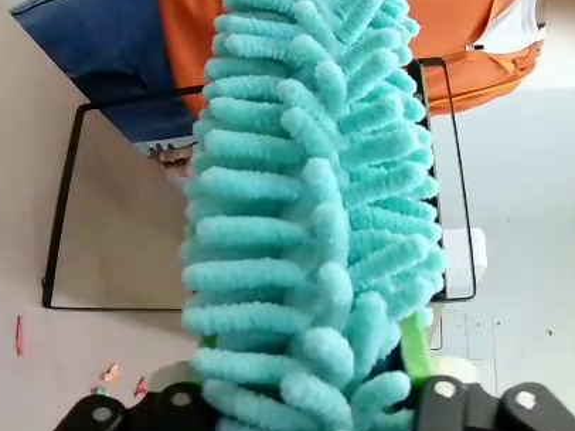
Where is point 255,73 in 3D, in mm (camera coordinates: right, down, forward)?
(-8, -37, 129)

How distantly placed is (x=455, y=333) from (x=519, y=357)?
0.549 meters

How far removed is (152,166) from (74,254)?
0.221 meters

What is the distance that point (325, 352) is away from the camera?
3.92 inches

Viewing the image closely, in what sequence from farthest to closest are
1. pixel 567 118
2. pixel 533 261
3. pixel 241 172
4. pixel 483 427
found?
pixel 533 261 → pixel 567 118 → pixel 241 172 → pixel 483 427

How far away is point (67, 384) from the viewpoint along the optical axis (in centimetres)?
44.2

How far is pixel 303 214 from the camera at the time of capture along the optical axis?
0.114 m

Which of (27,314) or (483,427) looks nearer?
(483,427)

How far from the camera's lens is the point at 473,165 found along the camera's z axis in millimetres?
3338

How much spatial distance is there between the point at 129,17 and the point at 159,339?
0.432 m

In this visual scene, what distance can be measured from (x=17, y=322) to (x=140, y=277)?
23.2cm

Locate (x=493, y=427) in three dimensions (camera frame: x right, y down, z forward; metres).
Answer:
(0.042, 0.044, 0.093)

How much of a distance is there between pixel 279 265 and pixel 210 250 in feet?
0.058

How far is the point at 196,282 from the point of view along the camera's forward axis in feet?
0.364

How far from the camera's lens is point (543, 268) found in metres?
3.824

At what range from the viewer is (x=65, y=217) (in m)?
0.474

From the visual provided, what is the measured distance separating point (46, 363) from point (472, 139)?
3.077 meters

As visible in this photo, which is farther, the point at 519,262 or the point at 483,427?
the point at 519,262

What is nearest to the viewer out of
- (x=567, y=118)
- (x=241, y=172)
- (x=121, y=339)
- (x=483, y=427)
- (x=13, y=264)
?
(x=483, y=427)

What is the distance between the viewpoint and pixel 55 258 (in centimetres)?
44.9

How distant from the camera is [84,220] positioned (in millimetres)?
504

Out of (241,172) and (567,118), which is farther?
(567,118)

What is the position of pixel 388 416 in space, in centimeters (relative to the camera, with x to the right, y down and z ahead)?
(2.1, 4.3, 10.2)
